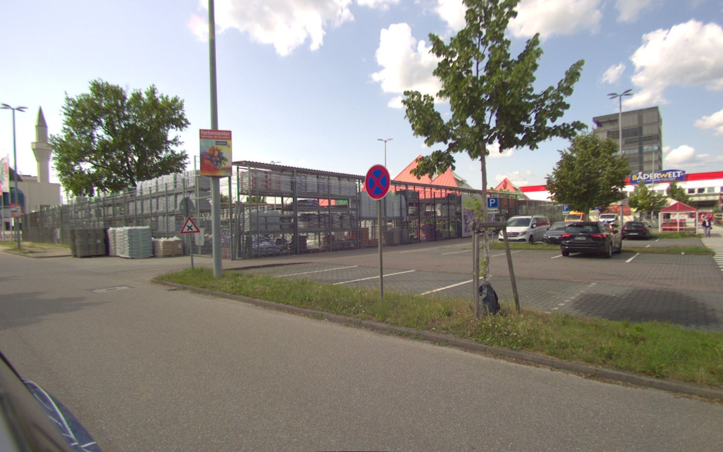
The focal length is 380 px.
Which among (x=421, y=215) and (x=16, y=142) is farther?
(x=16, y=142)

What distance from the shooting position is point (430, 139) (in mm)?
5749

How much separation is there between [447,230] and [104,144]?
45.6 meters

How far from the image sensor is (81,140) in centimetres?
5499

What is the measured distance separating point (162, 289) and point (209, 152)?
3662 millimetres

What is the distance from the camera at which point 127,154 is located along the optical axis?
54.9 meters

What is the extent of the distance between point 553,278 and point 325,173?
48.7ft

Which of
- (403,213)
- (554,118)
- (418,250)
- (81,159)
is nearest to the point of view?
(554,118)

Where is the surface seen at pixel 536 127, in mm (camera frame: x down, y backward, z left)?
(-1275, -5056, -2426)

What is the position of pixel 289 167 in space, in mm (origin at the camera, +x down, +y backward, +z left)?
(-3038, -20521, 3622)

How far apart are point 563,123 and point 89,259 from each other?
24444 millimetres

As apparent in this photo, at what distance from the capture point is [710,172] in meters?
69.2

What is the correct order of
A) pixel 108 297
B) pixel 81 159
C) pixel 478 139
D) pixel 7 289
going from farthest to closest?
pixel 81 159 → pixel 7 289 → pixel 108 297 → pixel 478 139

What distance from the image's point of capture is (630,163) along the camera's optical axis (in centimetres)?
1861

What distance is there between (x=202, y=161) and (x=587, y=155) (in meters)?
17.7

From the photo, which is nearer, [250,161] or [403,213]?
[250,161]

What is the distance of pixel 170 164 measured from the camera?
5359 cm

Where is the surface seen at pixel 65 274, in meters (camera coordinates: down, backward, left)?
(1.79, -13.85, 10.69)

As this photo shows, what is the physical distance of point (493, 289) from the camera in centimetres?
843

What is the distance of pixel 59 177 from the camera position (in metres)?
49.3

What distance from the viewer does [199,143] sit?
393 inches

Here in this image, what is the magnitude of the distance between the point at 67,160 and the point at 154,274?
165 feet

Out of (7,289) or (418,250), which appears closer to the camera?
(7,289)
